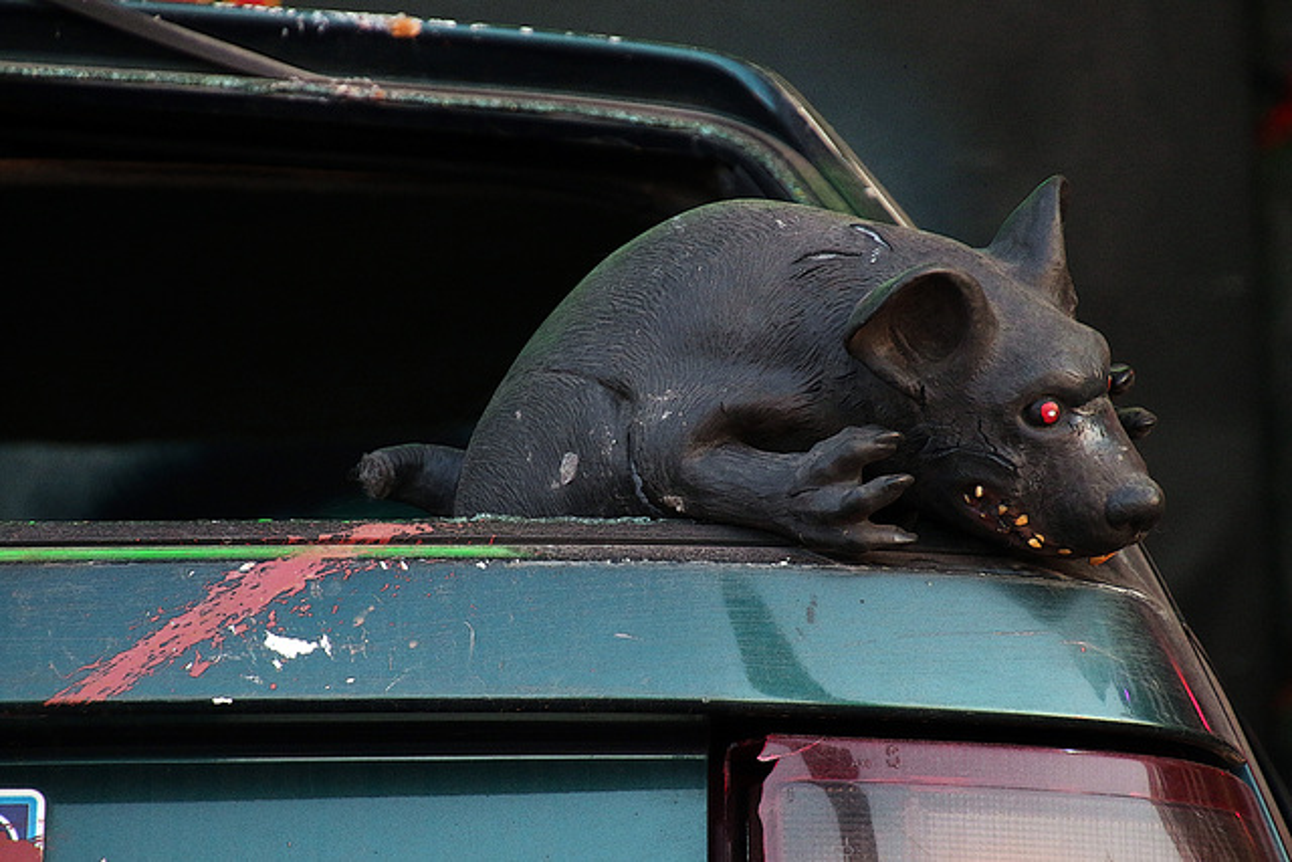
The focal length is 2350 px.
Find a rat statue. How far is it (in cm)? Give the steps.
Position in the image: (812, 390)
Endpoints: (358, 469), (1127, 384)
Size in the image = √((1127 − 358)² + (469 − 384)²) = 774 px
Physical size ≈ 46.0 cm
Distance = focal length × physical size ÷ size in the image = 2350 × 46.0 ÷ 774 = 139.7 cm
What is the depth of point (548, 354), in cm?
150.3
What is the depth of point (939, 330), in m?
1.35
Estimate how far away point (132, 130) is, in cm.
191.9
